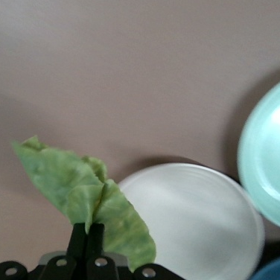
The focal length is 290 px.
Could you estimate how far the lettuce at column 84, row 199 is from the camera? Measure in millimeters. 150 millimeters
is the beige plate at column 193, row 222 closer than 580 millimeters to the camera yes
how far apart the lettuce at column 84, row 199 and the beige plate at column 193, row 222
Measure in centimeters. 25.0 centimeters
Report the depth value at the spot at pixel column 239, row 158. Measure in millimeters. 331 millimeters
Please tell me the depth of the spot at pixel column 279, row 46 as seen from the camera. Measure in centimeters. 33.6 centimeters
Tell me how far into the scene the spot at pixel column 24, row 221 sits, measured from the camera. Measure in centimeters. 37.8 centimeters
